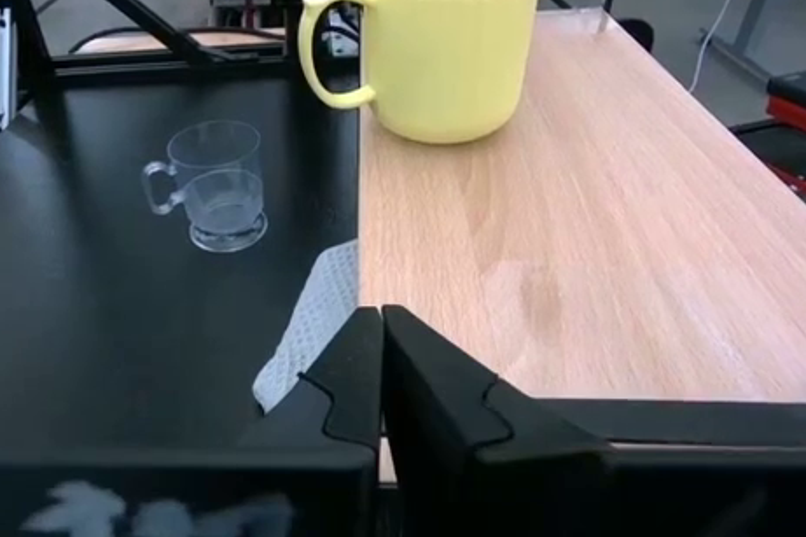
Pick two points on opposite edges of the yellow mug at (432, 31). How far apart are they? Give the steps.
Actual span ≈ 11.1 cm
Edge pixels: (303, 7), (528, 49)
Span in the image = sqrt((528 - 303)^2 + (49 - 7)^2) = 229 px
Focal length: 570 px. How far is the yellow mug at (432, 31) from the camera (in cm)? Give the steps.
Depth = focal length * actual span / span in the image = 570 * 11.1 / 229 = 27.6 cm
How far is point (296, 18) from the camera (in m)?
0.690
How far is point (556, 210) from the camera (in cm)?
25.1
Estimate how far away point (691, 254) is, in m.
0.222
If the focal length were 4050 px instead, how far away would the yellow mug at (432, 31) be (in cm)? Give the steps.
Depth = focal length * actual span / span in the image = 4050 * 11.1 / 229 = 196.3 cm
